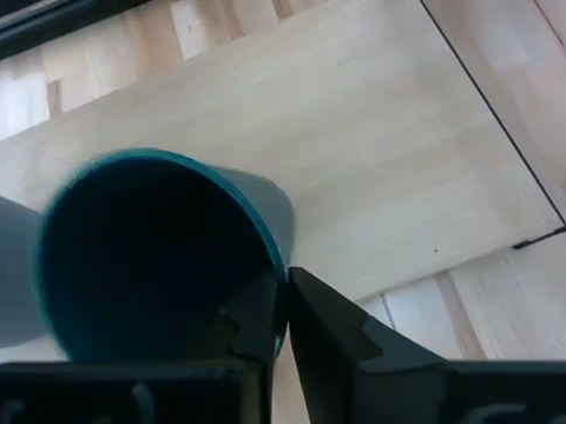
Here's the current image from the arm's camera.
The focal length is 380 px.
The forward offset of the cup at (155, 259) from the gripper's fingertips along the approach axis is 2.2 inches.
Relative to the gripper, the cup at (155, 259) is on the left.
